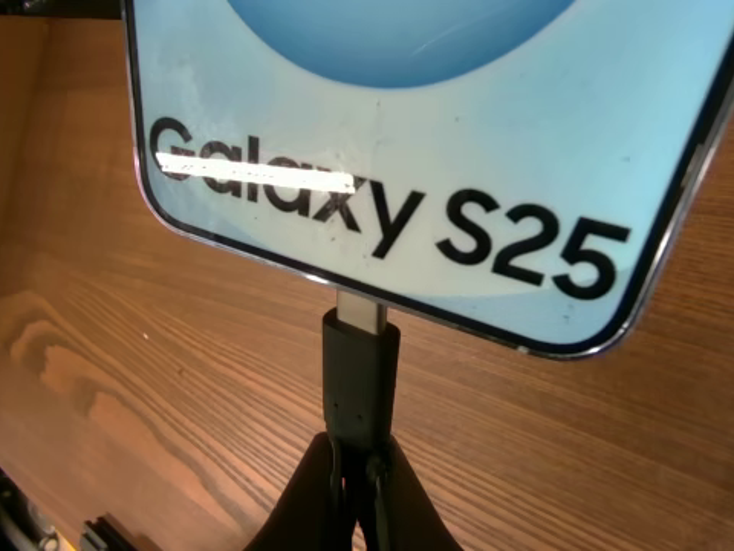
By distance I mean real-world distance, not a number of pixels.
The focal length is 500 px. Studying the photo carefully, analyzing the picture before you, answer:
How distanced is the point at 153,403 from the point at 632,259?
51.6 cm

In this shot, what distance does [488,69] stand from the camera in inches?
1.96

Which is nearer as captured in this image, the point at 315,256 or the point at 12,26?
the point at 315,256

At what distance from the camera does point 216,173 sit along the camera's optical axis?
67 mm

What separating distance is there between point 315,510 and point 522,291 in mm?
38

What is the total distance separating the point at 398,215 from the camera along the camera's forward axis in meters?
0.058

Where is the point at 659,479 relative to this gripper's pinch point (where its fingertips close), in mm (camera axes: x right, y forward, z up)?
(156, 167, -73)

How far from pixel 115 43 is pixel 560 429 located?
644 mm

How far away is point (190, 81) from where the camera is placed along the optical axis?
64 millimetres

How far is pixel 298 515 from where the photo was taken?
0.062 meters

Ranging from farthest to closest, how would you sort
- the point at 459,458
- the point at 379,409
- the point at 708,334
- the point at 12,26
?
the point at 12,26, the point at 459,458, the point at 708,334, the point at 379,409

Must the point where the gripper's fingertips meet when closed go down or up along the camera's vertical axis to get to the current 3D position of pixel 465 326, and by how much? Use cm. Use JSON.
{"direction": "up", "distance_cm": 2.8}

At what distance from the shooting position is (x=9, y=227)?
703mm

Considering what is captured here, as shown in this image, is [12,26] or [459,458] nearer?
[459,458]

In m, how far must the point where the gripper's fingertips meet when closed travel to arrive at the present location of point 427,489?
0.260

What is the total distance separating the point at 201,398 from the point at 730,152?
43.1 cm

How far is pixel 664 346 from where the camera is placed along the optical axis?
0.877 feet

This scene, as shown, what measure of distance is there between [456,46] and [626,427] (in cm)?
27.9

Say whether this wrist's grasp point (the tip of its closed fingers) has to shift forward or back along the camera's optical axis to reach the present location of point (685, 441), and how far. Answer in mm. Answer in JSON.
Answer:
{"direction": "forward", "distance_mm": 163}

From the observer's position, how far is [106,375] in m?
0.537

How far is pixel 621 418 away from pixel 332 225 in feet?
0.885

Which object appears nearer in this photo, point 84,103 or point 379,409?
point 379,409

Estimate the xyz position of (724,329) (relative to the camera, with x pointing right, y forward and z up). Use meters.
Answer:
(0.182, 0.254, -0.028)

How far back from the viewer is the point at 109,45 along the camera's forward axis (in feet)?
1.995

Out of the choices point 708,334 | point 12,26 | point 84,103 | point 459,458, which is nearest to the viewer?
point 708,334

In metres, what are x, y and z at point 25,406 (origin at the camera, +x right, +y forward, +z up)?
(-0.444, 0.629, -0.170)

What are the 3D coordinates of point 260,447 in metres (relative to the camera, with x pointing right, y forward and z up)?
(-0.088, 0.409, -0.142)
